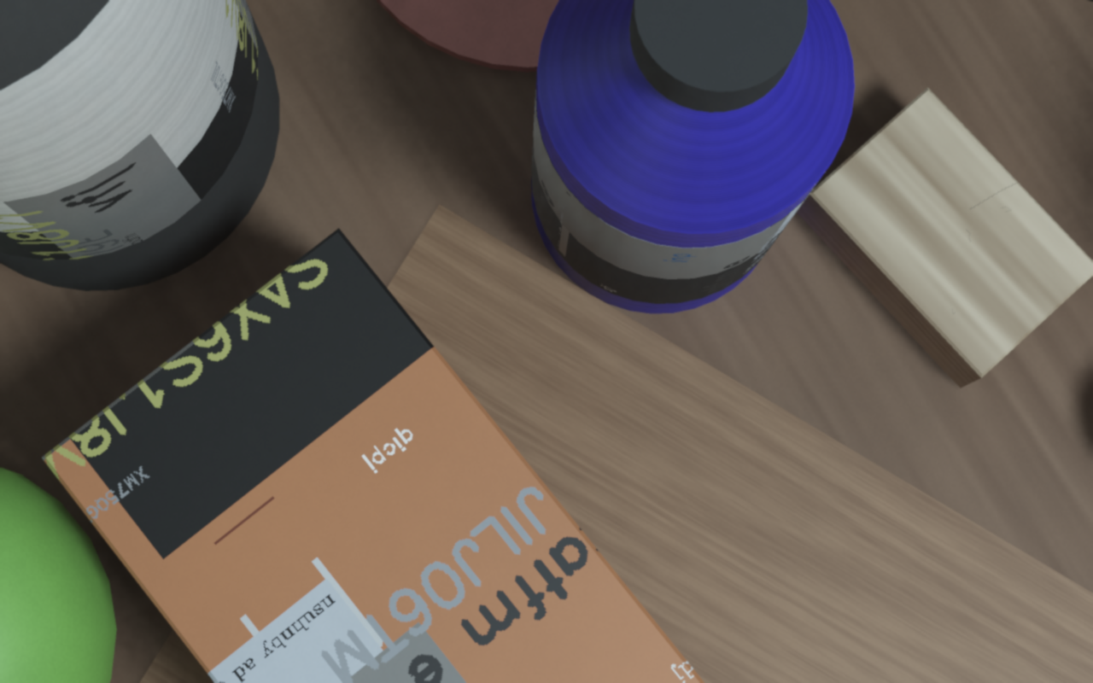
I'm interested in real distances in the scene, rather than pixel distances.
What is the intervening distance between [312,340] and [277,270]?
0.072m

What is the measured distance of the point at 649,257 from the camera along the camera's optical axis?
37.0 centimetres

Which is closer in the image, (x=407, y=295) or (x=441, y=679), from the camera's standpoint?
(x=441, y=679)

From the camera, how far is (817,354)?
437 millimetres

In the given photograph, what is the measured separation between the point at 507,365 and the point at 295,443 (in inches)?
3.20

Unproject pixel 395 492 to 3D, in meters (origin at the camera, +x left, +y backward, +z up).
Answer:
(0.031, -0.365, -0.031)

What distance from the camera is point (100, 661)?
38.0cm

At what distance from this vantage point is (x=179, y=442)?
366 mm

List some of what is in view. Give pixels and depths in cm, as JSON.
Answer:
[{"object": "bottle", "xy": [681, 139], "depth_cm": 32.6}]

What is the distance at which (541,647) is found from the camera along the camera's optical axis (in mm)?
361

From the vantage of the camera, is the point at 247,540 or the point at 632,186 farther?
the point at 247,540

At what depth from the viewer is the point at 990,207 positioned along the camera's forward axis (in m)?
0.422

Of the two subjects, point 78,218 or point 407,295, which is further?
point 407,295

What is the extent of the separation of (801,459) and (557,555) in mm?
92

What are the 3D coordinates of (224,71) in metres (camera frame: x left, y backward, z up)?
(0.066, -0.365, 0.055)

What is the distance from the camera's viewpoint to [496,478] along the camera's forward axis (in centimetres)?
36.6

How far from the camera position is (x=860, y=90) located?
447mm

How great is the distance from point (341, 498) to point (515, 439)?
0.076 meters
